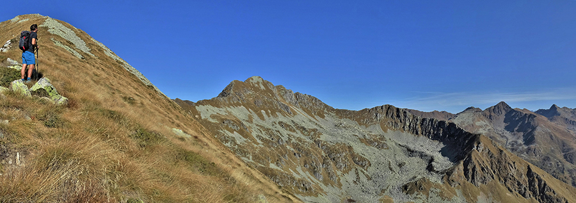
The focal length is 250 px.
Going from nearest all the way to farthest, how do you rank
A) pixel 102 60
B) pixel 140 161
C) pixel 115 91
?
pixel 140 161
pixel 115 91
pixel 102 60

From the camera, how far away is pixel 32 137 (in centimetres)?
705

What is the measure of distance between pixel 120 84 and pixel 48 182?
27313 mm

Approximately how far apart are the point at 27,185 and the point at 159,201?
110 inches

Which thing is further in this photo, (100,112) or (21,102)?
(100,112)

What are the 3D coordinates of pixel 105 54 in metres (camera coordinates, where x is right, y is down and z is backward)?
(-32.01, -8.21, -43.78)

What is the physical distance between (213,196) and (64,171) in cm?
446

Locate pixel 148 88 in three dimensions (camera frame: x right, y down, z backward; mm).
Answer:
(-20932, -1916, -37281)

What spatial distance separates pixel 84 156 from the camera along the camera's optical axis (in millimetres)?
6234

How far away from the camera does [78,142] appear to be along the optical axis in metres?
6.64

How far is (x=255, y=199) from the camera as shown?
11.6m

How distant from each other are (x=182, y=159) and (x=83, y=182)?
6.84m

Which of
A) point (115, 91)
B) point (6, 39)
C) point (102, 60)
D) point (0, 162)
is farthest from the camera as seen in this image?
point (102, 60)

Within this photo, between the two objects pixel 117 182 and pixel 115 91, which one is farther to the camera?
pixel 115 91

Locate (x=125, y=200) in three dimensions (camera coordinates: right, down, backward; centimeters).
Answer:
(-393, 239, -604)

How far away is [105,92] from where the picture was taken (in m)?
20.2

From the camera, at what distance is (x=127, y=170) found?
7.14m

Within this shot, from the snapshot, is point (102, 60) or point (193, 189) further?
point (102, 60)

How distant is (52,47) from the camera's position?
85.8ft

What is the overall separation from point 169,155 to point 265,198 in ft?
16.8

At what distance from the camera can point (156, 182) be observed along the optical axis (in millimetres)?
7684

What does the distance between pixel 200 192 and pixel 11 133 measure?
546cm

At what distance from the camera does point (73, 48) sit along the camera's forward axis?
110 ft
